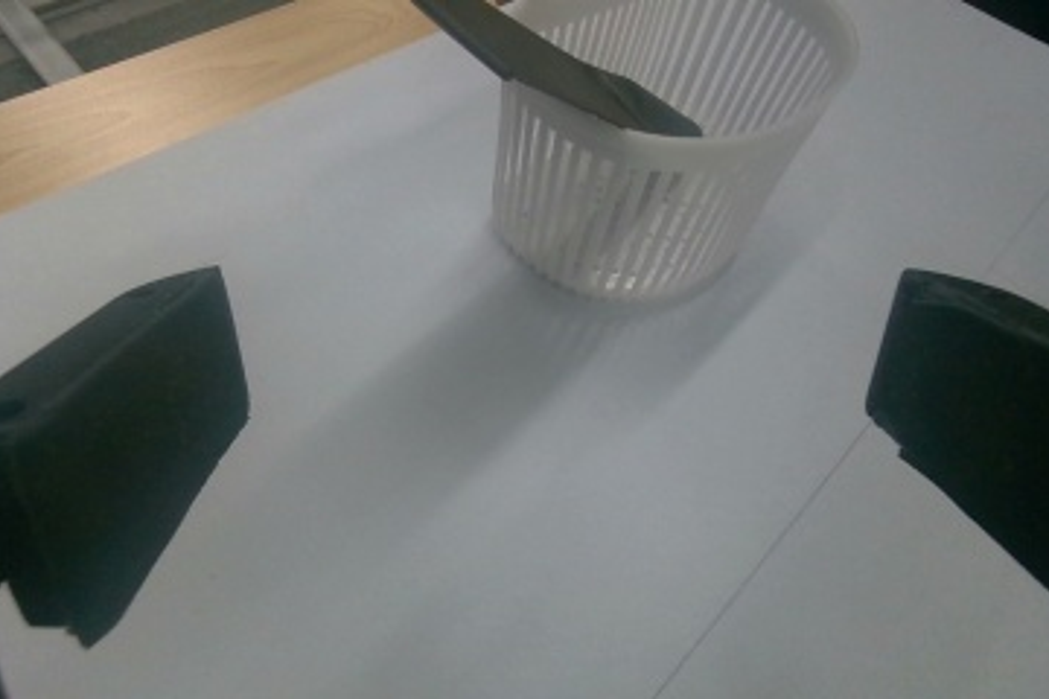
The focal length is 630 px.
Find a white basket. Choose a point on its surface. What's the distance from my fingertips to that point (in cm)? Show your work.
Where the fingertips would meet: pixel (543, 322), depth ≈ 10.8 cm
White basket: pixel (625, 205), depth ≈ 21.3 cm
Forward = object depth − fingertip depth = 21.3 − 10.8 = 10.5 cm
Right of the fingertips ≈ 3.2 cm
Down from the fingertips ≈ -4.4 cm
Distance = √(forward² + right² + down²) = √(10.5² + 3.2² + (-4.4)²) = 11.8 cm
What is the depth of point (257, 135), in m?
0.299
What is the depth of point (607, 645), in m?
0.199
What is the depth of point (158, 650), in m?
0.182
